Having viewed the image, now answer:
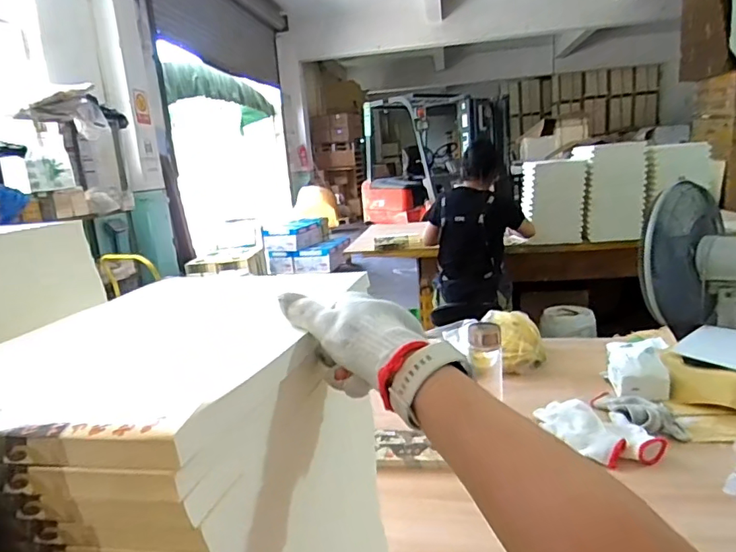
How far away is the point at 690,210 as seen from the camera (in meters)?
1.401

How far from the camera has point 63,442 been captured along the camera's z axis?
0.253 meters

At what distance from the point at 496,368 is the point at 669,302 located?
0.731 m

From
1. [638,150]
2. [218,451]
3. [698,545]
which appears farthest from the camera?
[638,150]

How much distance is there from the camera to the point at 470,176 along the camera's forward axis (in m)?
2.362

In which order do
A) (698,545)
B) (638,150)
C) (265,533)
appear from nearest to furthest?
(265,533) → (698,545) → (638,150)

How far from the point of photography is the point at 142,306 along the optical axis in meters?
0.518

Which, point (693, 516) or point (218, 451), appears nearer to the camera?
point (218, 451)

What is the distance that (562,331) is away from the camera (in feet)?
8.284

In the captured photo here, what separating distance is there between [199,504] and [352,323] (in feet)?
0.521

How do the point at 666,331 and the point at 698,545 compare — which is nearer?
the point at 698,545

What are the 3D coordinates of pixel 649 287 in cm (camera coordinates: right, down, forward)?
(75.4, 3.1, 137.5)

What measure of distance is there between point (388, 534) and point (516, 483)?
1.787ft

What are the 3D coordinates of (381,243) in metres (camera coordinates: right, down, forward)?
(0.072, -0.171, 2.758)

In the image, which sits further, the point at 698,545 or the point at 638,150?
the point at 638,150

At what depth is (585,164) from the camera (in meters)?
2.465

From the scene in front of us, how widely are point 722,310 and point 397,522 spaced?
3.799ft

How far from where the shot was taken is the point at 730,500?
2.486 ft

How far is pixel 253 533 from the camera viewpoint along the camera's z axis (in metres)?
0.306

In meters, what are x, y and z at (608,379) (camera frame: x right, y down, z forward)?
(0.519, 0.225, 1.107)

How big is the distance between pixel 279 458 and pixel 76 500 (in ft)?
0.401

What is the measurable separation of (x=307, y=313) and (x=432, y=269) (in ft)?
7.282

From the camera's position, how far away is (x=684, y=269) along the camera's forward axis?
1.409 m
